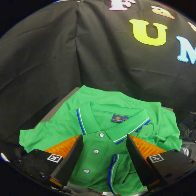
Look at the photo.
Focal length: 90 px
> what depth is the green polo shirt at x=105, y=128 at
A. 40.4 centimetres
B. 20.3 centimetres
B. 20.3 centimetres
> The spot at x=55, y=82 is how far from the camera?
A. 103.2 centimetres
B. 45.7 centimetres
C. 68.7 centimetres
C. 68.7 centimetres
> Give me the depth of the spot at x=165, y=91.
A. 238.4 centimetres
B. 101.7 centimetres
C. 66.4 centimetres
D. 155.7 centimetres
C. 66.4 centimetres
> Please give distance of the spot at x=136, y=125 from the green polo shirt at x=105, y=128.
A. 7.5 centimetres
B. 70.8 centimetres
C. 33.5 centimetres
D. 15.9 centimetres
A. 7.5 centimetres
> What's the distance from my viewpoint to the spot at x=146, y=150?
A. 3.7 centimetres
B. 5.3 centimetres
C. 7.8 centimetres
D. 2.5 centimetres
C. 7.8 centimetres
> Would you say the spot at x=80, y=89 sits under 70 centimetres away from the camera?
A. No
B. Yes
B. Yes
